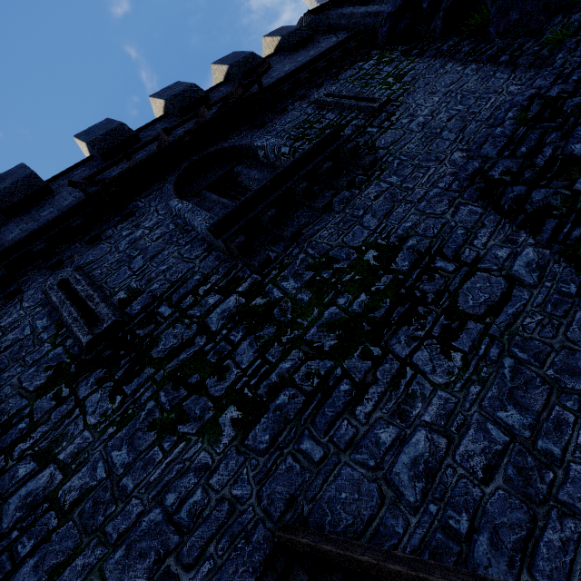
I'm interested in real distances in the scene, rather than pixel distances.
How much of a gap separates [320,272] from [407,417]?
2641mm

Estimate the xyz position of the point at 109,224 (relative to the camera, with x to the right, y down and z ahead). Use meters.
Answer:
(-4.69, -1.70, 7.52)

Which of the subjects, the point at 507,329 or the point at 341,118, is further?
the point at 341,118

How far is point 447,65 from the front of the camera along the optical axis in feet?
30.9

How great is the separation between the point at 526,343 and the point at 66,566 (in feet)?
20.2

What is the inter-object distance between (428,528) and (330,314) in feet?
9.03

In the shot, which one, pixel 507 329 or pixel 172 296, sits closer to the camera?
pixel 507 329

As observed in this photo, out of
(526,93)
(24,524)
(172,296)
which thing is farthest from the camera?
(526,93)

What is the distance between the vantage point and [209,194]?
8.11 meters

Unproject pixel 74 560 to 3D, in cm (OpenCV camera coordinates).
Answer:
(-247, 310, 333)

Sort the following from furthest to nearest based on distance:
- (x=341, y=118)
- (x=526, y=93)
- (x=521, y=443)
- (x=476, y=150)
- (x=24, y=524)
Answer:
(x=341, y=118) → (x=526, y=93) → (x=476, y=150) → (x=24, y=524) → (x=521, y=443)

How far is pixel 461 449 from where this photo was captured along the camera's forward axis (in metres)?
3.26

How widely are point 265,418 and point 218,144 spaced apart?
8228mm

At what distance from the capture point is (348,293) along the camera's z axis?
4.82 m

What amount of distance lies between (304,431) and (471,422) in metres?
1.98

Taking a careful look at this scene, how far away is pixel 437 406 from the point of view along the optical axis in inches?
141

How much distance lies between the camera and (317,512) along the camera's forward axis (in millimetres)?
3174

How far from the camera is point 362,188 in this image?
21.1 feet

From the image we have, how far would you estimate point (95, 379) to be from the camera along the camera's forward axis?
4.76 m

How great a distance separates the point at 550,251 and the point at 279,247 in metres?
4.49

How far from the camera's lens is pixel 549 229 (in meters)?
4.71

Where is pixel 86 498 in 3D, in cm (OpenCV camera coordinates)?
(-259, 265, 370)

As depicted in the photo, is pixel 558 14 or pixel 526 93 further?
pixel 558 14
